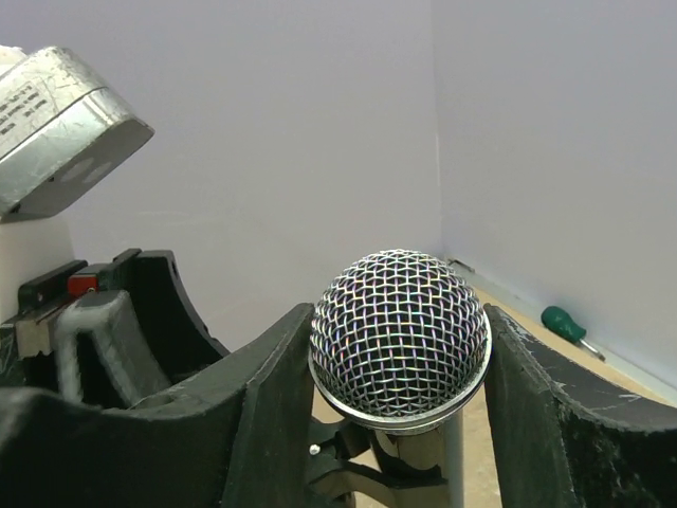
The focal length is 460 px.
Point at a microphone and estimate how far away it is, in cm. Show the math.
Pixel: (401, 341)
Opposite edges: (309, 360), (475, 392)
Apparent span = √((475 - 309)² + (392 - 360)²) = 169 px
True span ≈ 4.4 cm
Distance from the camera = focal length · true span / apparent span = 460 · 4.4 / 169 = 12.0 cm
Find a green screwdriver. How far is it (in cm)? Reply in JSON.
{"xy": [556, 320], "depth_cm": 60.5}
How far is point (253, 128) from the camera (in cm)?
45.8
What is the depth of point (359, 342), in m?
0.116
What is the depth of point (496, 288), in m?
0.691
